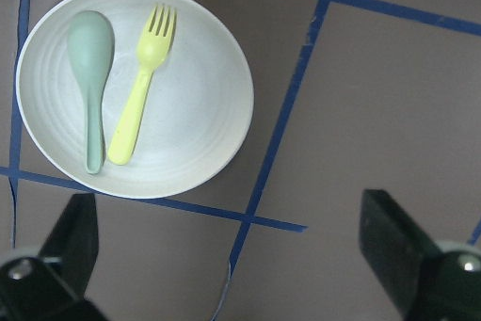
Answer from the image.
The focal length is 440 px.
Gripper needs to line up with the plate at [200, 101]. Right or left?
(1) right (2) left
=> 2
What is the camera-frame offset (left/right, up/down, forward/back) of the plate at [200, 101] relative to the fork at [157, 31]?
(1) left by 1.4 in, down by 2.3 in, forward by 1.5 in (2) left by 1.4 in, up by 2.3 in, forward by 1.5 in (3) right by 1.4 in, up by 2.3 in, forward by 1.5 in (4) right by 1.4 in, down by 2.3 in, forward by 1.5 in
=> 4
